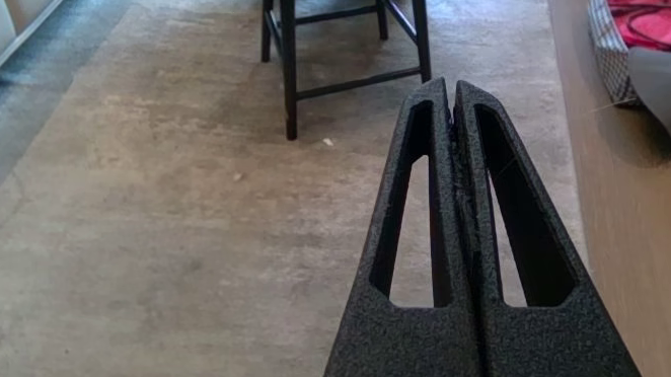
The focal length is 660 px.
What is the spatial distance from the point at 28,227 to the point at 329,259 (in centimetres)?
70.8

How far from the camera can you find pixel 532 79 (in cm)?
188.3

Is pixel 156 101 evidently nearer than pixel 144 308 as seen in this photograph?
No

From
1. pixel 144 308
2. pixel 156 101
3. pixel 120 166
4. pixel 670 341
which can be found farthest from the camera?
pixel 156 101

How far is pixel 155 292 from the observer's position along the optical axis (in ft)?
4.754

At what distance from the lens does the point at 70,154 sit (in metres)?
1.754

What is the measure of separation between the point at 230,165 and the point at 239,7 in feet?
2.460

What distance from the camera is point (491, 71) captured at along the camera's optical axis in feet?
6.272

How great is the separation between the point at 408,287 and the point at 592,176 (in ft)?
1.912

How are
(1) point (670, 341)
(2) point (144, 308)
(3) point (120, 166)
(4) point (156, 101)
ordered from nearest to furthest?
(1) point (670, 341) < (2) point (144, 308) < (3) point (120, 166) < (4) point (156, 101)

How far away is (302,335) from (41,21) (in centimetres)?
130.3

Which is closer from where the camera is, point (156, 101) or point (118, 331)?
point (118, 331)

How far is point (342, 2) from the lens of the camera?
7.294 ft

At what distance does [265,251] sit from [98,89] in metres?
0.800

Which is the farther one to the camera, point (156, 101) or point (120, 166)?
point (156, 101)

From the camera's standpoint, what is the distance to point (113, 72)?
1.986m

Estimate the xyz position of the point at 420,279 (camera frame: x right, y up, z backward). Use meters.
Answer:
(0.182, -0.191, -1.403)

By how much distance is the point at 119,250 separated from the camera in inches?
60.31

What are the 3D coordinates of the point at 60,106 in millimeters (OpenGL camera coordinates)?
(-760, 230, -1884)

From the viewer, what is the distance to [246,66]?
6.508 ft

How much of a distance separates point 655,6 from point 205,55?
136.3cm

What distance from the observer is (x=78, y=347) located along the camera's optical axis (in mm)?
1369

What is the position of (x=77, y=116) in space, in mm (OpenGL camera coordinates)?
(-702, 202, -1854)
